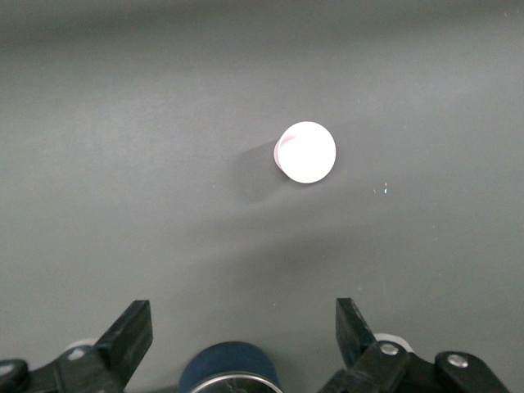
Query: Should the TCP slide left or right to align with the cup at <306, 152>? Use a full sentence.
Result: For alignment with the cup at <306, 152>, the direction of travel is right.
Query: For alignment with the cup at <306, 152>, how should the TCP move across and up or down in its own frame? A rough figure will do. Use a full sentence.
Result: The alignment correction needed for the cup at <306, 152> in the gripper's own frame is 63 mm right and 101 mm up.
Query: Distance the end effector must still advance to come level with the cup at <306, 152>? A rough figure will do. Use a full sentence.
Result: The approach depth from the fingertips to the cup at <306, 152> is about 251 mm.
